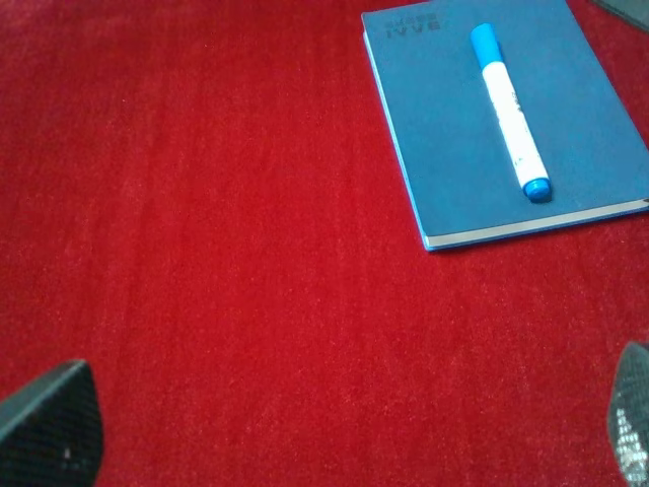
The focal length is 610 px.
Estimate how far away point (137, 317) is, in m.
0.377
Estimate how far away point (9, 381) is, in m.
0.362
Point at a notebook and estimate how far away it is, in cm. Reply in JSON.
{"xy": [446, 132], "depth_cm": 41.3}
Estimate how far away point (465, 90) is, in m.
0.428
